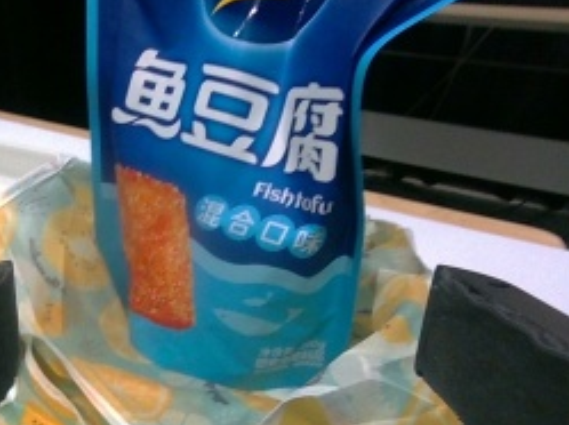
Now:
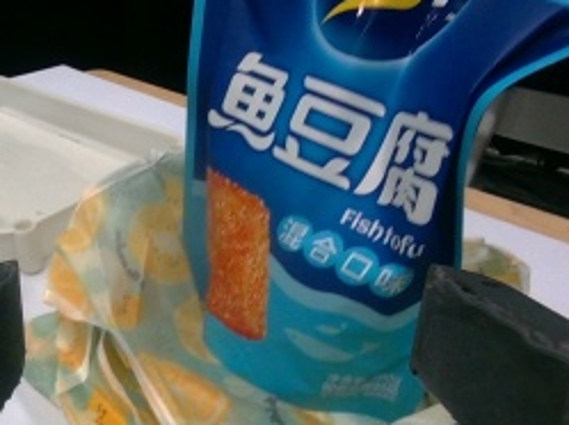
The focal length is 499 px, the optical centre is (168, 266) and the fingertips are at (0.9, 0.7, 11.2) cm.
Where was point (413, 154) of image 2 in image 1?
[310, 120]
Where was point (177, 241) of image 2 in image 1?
[92, 245]
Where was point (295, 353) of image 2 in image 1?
[226, 332]
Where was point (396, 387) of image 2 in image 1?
[322, 351]
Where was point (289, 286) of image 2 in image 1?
[212, 265]
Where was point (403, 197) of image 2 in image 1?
[307, 161]
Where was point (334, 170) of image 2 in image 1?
[241, 147]
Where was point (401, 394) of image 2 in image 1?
[327, 356]
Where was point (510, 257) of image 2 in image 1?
[394, 225]
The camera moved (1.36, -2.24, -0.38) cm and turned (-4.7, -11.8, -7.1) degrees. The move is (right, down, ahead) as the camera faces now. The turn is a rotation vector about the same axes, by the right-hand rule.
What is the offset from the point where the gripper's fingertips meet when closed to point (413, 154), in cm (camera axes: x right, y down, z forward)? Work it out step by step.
Match in image 1: (310, 120)
Lens distortion: small
With the camera's turn undone = (310, 120) rotated by (4.7, 11.8, 7.1) degrees = (458, 87)
Shift in y = 87 - 154 = -67 px
Pixels from centre = 87 - 266 = -179 px
Depth = (focal length * move down - pixels from centre * move ahead) / shift = (499 * (-2.24) - (-179) * (-0.38)) / (-67) = (-1117.76 - 68.02) / (-67) = -1185.78 / (-67) = 17.7 cm
Right of the camera = (x - centre x) * depth / focal length = (413 - 168) * 17.7 / 499 = 8.7 cm
Down from the camera = (y - centre y) * depth / focal length = (154 - 266) * 17.7 / 499 = -4.0 cm
Offset = (right, down, depth) - fingertips = (8.7, -4.0, 17.7) - (0.9, 0.7, 11.2) = (7.8, -4.7, 6.5) cm
Would the fingertips close on that exact spot? no
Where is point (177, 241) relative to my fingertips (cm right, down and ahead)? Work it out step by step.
Match in image 1: (92, 245)
Lens distortion: small
With the camera's turn undone = (92, 245) rotated by (4.7, 11.8, 7.1) degrees = (201, 201)
Shift in y = 201 - 241 = -40 px
Pixels from centre = 201 - 266 = -65 px
Depth = (focal length * move down - pixels from centre * move ahead) / shift = (499 * (-2.24) - (-65) * (-0.38)) / (-40) = (-1117.76 - 24.7) / (-40) = -1142.46 / (-40) = 28.6 cm
Right of the camera = (x - centre x) * depth / focal length = (177 - 168) * 28.6 / 499 = 0.5 cm
Down from the camera = (y - centre y) * depth / focal length = (241 - 266) * 28.6 / 499 = -1.4 cm
Offset = (right, down, depth) - fingertips = (0.5, -1.4, 28.6) - (0.9, 0.7, 11.2) = (-0.4, -2.1, 17.4) cm
Would the fingertips close on that exact spot? no
